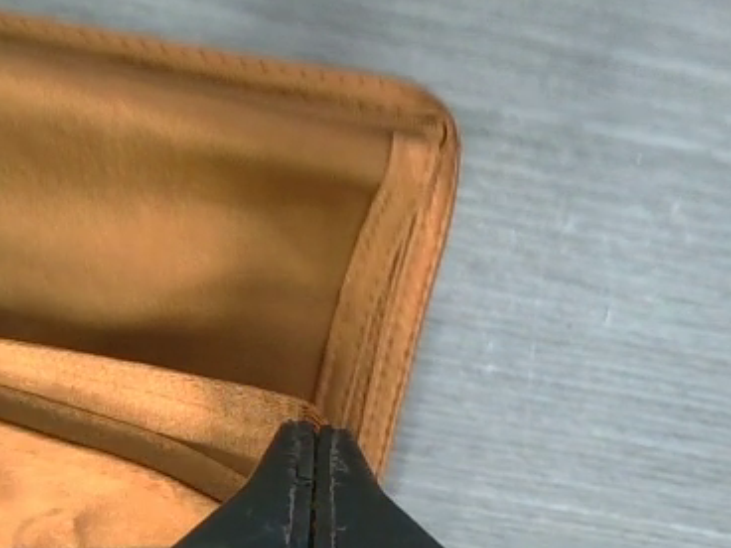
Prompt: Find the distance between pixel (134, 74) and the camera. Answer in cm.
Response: Approximately 15.1 cm

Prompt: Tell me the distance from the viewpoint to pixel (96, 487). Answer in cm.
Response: Approximately 17.0 cm

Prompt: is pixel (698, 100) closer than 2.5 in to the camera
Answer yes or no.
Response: No

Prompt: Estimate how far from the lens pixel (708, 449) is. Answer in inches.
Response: Approximately 7.1 in

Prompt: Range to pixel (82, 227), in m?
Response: Approximately 0.158 m

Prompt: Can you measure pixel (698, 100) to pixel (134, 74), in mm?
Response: Approximately 110 mm

